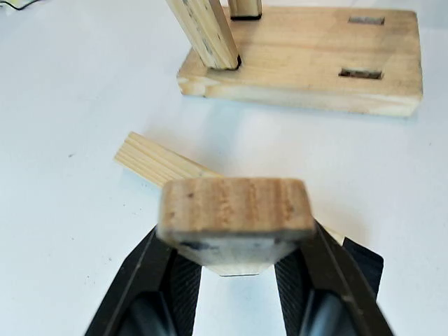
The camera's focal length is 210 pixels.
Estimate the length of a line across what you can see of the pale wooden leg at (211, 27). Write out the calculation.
Physical size ~ 3.6 cm
Edges: (190, 40), (225, 20)
Apparent size = sqrt((225 - 190)**2 + (40 - 20)**2) = 40 px
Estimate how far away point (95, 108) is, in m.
0.27
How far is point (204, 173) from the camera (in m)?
0.19
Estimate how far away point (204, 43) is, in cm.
19.3
